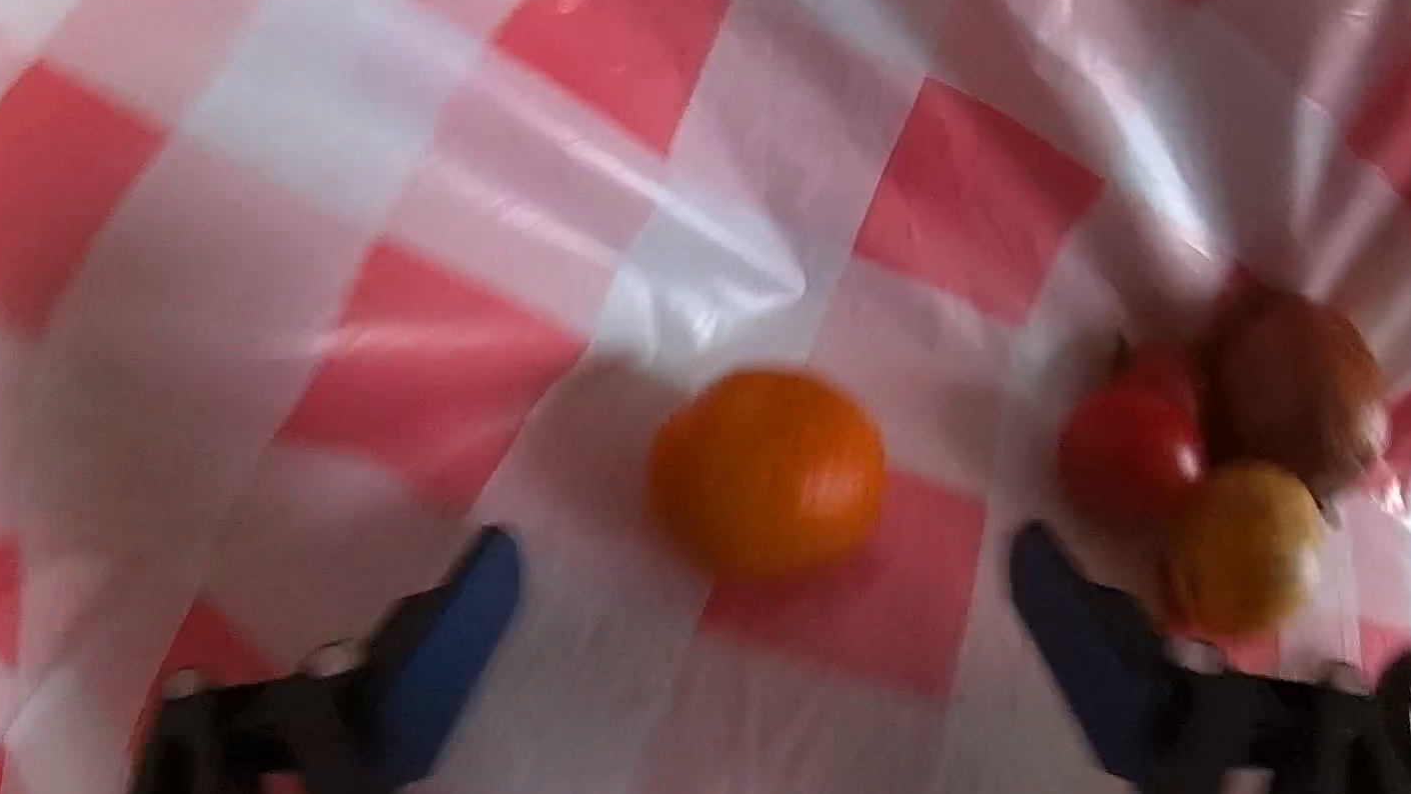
true width of the round orange fruit	0.05 m.
lens-to-round orange fruit distance	0.11 m.
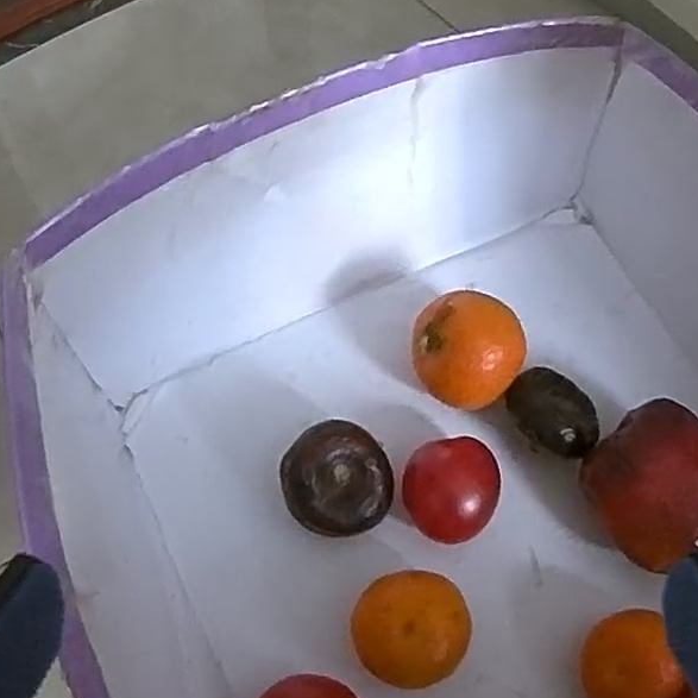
true width of the red tomato	0.04 m.
lens-to-dark purple wrinkled fruit distance	0.25 m.
